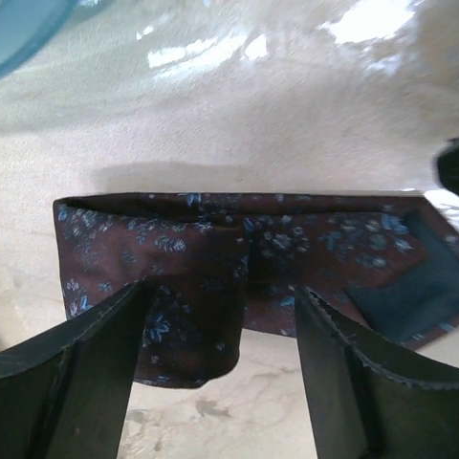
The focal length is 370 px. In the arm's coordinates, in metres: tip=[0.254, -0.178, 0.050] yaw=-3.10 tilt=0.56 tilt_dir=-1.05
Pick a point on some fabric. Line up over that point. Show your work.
Fabric: at (224, 258)
Spot straight below the gripper: (219, 294)
Gap right in the picture ≈ 0.002 m
Gap up in the picture ≈ 0.015 m
Picture right, in the arm's axes = (cos(yaw), sin(yaw)) = (cos(-3.10), sin(-3.10)) = (-0.999, -0.042)
Picture up, in the arm's axes = (-sin(yaw), cos(yaw)) = (0.042, -0.999)
Move = gap right × picture right + gap up × picture up = 0.002 × (-0.999, -0.042) + 0.015 × (0.042, -0.999) = (-0.001, -0.015) m
Target = tip + move = (0.254, -0.178) + (-0.001, -0.015) = (0.253, -0.193) m
Distance to move = √((-0.001)² + (-0.015)²) = 0.015 m
Lined up before moving (within 0.02 m)? 0.015 < 0.02, so yes
